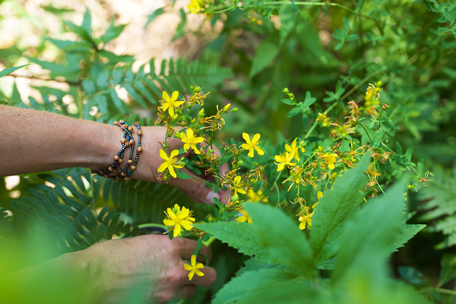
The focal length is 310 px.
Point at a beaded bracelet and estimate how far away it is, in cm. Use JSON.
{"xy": [120, 155], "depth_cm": 35.2}
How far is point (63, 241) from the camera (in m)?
0.402
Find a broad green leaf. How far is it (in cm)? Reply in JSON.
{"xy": [337, 211], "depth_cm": 25.2}
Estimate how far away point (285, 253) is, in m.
0.227
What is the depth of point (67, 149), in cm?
32.8
